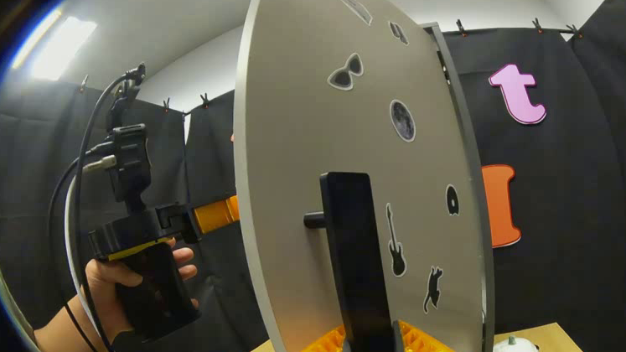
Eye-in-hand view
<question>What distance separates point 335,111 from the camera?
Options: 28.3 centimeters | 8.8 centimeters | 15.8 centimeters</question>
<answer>15.8 centimeters</answer>
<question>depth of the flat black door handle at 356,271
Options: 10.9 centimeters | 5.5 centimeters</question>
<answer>10.9 centimeters</answer>
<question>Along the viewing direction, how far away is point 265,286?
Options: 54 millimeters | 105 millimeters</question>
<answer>105 millimeters</answer>
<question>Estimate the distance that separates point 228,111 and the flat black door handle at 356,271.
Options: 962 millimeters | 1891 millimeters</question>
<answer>962 millimeters</answer>
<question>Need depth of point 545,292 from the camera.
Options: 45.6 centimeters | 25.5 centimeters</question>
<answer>45.6 centimeters</answer>
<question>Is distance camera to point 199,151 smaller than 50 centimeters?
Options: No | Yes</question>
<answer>No</answer>
